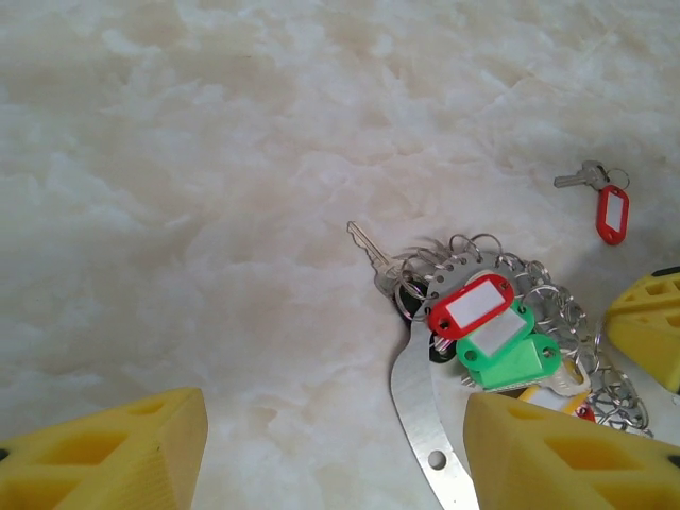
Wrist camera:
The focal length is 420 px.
Prompt: If you cut out the red tag at <608, 208> and the thin curved grey metal strip at <417, 396> and pasted them in a row reversing their left-to-right order, which would be leftmost, the thin curved grey metal strip at <417, 396> or the red tag at <608, 208>?
Response: the red tag

Prompt: Consider two statements: the red tag at <608, 208> is to the right of the thin curved grey metal strip at <417, 396>, and the red tag at <608, 208> is to the left of the thin curved grey metal strip at <417, 396>. Which statement holds, the first claim or the second claim?
Response: the first claim

Prompt: If pixel rows were numbered from the bottom of the photo upward, which of the thin curved grey metal strip at <417, 396> or the red tag at <608, 208> would sit on a lower-numbered row?
Response: the thin curved grey metal strip

